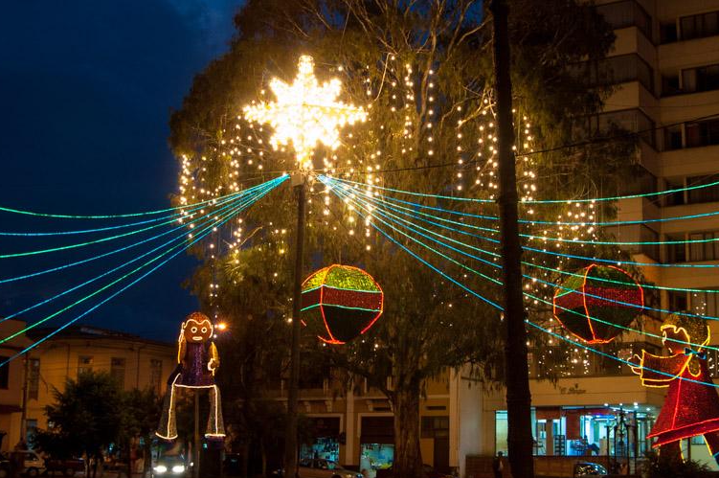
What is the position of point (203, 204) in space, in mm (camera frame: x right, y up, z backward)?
(-4315, 952, -27337)

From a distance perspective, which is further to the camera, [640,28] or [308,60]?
[640,28]

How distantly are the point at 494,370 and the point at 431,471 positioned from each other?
11668 millimetres

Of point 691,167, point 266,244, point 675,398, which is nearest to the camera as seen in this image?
point 675,398

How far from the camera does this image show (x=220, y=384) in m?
41.5

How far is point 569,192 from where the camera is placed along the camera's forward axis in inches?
1076

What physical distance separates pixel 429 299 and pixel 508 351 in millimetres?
6832

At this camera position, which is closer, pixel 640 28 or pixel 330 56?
pixel 330 56

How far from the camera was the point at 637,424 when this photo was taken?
153ft

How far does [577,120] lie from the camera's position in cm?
2825

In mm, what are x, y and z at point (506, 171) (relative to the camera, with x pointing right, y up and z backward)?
(2736, 1244, -18188)

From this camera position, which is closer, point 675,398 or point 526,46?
point 675,398

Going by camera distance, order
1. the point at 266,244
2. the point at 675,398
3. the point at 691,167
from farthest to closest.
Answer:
the point at 691,167, the point at 266,244, the point at 675,398

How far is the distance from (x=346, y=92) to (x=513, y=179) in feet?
34.1

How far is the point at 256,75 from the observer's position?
92.1 feet

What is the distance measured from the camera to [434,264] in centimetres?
2470

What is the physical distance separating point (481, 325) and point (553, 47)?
8.94 metres

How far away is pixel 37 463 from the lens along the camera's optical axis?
45551mm

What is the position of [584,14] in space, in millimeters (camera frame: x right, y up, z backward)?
(6484, 6456, -28251)

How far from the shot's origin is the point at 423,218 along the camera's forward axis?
25.1m

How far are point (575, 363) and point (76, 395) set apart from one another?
23.6 meters

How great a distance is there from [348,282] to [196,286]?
9.00 m

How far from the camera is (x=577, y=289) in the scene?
19.8 meters
